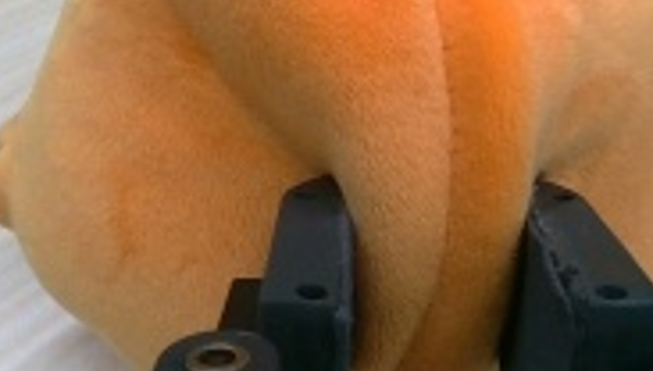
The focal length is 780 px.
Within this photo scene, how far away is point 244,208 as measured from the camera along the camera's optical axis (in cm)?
10.6

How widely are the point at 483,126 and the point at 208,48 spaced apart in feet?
0.12

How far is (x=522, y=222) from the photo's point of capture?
0.300 ft

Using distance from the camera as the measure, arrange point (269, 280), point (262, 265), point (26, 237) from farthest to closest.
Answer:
point (26, 237) → point (262, 265) → point (269, 280)

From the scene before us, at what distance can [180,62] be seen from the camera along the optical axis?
4.14 inches

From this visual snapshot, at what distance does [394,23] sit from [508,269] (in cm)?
3.2

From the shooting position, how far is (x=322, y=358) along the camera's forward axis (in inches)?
2.96

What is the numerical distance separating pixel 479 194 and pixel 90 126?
0.196ft

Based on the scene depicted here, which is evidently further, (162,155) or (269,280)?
(162,155)

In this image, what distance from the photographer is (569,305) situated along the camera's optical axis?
0.247ft

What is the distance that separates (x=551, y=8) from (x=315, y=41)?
0.117 feet

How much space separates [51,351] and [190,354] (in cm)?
11.8

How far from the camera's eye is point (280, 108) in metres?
0.10

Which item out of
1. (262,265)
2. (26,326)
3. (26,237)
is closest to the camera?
(262,265)

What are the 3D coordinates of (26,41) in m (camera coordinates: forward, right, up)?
(0.247, -0.093, 0.045)

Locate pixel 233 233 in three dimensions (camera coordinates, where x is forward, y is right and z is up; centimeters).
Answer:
(10.7, -1.3, -0.7)

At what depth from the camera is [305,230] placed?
8.8cm

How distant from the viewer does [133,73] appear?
0.360 feet

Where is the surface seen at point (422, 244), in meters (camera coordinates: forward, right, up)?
(0.090, 0.011, -0.007)

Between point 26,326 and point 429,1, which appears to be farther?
point 26,326

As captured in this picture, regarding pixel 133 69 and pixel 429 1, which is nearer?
pixel 429 1

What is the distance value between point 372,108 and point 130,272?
5.0cm

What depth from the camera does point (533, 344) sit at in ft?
0.28
